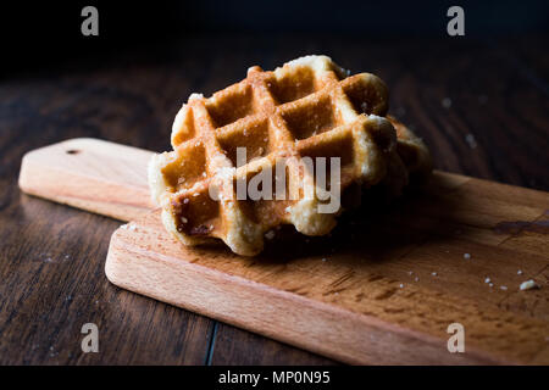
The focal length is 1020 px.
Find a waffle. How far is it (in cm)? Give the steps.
Location: (271, 139)
Opposite edges: (154, 198), (386, 112)
Size in the image = sqrt((386 - 154)^2 + (198 - 112)^2) = 247 px
True size ≈ 10.5 cm
Depth = focal length * true size / size in the image = 1020 * 10.5 / 247 = 43.4 cm
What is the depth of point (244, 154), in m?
0.439
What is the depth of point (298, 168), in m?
0.413
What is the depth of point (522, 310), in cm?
38.2
